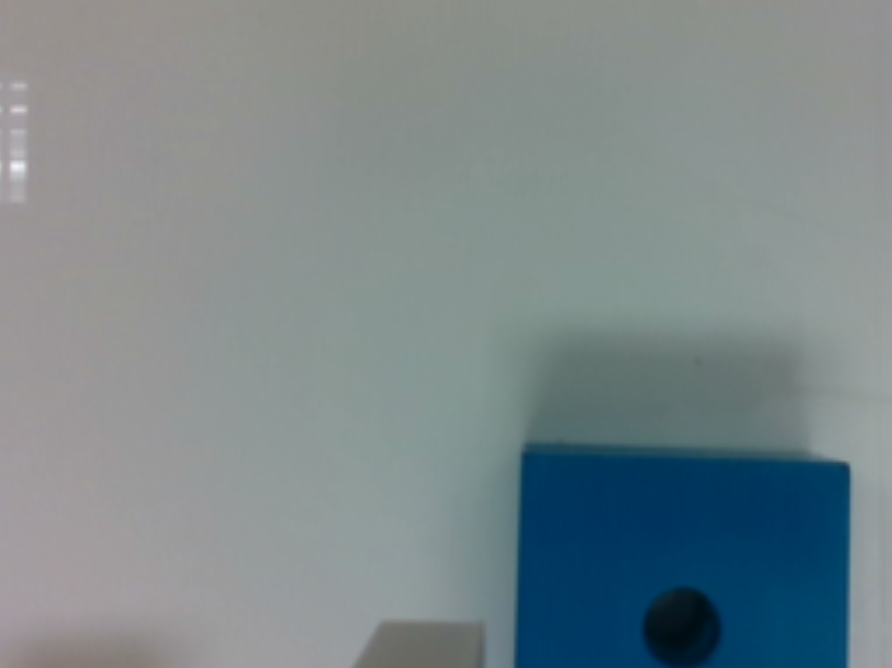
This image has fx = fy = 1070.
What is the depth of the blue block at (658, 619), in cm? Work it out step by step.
Actual span ≈ 6.8 cm
Edge pixels: (519, 619), (848, 619)
Span in the image = 848 - 519 = 329 px
Depth = focal length * actual span / span in the image = 1070 * 6.8 / 329 = 22.1 cm
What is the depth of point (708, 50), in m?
0.25
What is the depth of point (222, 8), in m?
0.25
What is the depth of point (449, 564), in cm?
25.0
